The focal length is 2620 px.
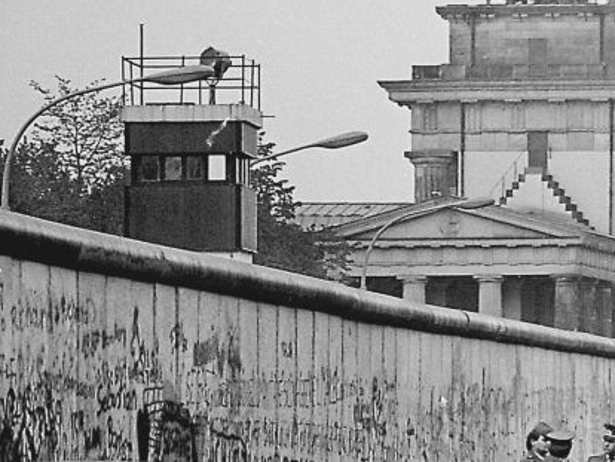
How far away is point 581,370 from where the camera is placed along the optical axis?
149 ft

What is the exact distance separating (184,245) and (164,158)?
2.91 m

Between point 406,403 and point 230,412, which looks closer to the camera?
point 230,412

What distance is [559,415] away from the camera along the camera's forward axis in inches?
1697

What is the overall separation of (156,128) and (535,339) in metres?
28.4

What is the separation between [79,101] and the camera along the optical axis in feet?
248

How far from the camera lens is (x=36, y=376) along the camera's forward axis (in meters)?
21.6

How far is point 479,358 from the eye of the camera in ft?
122

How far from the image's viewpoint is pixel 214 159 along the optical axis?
226 ft

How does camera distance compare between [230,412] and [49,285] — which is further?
[230,412]

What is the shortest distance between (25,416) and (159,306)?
11.0 ft

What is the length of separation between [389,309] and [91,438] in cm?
954

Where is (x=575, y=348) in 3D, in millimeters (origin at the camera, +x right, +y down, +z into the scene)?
(4588, 2010, 44967)

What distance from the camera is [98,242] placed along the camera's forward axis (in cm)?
2292

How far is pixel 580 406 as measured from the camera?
4511 cm

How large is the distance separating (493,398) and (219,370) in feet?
41.3

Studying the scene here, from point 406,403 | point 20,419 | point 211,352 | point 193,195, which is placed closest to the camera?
point 20,419

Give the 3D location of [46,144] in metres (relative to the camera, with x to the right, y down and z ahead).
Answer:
(-7.40, -2.45, 74.15)

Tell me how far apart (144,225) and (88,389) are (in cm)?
4385

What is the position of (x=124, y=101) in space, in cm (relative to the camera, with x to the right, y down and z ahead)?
(-497, -351, 7093)

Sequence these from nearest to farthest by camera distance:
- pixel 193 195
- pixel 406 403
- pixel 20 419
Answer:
1. pixel 20 419
2. pixel 406 403
3. pixel 193 195

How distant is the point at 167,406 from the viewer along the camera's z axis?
2461 cm

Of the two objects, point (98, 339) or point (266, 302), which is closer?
point (98, 339)
